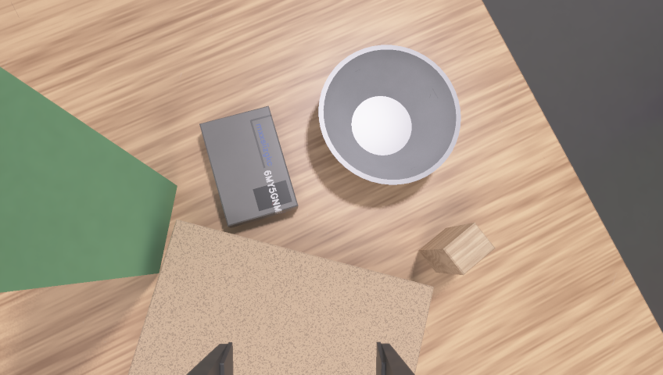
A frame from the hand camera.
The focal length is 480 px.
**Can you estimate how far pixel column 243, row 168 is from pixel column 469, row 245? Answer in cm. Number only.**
15

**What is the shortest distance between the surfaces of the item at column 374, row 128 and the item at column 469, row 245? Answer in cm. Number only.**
4

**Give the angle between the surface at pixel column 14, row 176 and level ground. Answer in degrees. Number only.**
90

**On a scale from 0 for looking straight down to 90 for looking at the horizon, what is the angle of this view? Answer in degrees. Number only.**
10

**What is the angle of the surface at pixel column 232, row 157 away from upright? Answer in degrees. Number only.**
90

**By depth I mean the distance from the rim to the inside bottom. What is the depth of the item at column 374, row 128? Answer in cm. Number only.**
3

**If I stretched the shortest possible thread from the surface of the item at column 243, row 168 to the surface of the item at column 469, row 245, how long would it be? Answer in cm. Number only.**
9

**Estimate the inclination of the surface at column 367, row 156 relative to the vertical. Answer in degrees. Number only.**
42

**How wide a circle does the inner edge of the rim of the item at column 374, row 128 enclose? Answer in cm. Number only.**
9

